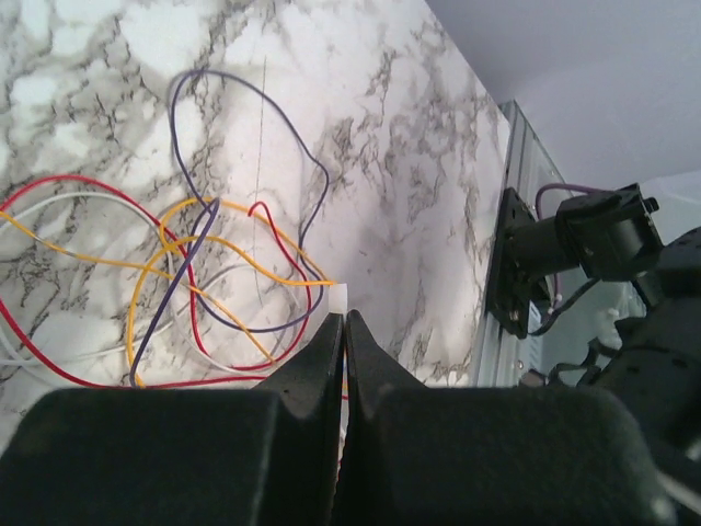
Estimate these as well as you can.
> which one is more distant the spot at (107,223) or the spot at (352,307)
That would be the spot at (352,307).
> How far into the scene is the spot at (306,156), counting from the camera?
Somewhere near 311 millimetres.
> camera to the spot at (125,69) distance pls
231 millimetres from the camera.
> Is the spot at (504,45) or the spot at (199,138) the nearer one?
It's the spot at (199,138).
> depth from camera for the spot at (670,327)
It's 223 millimetres away.
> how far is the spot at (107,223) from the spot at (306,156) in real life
Estimated: 149 millimetres.
